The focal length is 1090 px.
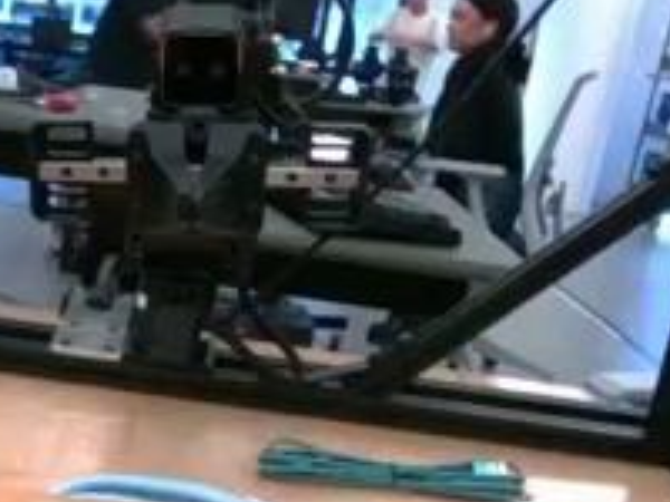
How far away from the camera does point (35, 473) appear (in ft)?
1.985

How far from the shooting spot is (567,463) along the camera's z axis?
2.687 feet

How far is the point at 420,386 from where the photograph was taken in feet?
2.891

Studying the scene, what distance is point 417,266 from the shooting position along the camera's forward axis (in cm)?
129.8

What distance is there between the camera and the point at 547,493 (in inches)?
29.90

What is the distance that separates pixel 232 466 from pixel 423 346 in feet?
0.714

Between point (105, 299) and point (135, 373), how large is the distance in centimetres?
9.2

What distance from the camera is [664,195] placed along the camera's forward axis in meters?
0.859

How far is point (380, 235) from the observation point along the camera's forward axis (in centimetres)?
134.4

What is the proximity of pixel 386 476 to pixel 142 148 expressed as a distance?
273 millimetres

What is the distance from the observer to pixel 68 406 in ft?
2.372

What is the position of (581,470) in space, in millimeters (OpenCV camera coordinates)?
(171, 159, 815)

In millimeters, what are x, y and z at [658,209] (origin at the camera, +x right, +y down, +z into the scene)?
(228, -27, 861)

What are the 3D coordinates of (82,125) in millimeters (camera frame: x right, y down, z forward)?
(-144, -72, 613)

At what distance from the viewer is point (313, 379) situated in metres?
0.821
